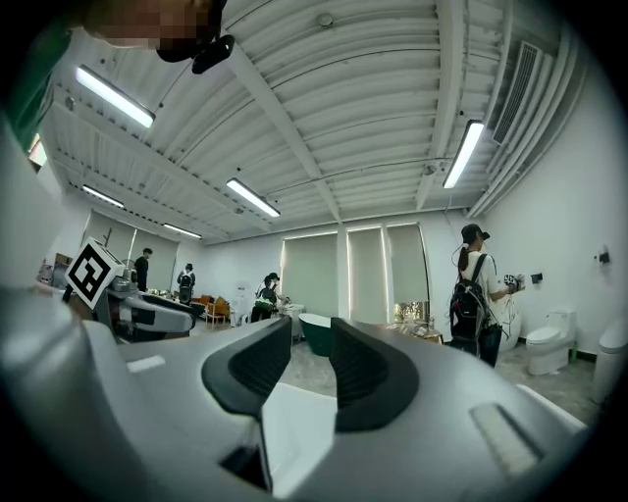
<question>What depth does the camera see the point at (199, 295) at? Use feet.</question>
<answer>14.6 ft</answer>
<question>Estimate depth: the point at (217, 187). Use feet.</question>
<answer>8.0 ft</answer>
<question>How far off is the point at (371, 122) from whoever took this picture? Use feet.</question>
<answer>4.4 ft</answer>
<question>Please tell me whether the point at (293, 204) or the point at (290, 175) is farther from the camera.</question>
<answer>the point at (293, 204)</answer>
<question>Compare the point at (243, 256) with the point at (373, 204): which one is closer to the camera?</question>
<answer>the point at (373, 204)</answer>
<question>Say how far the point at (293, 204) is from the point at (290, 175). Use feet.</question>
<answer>2.8 ft</answer>
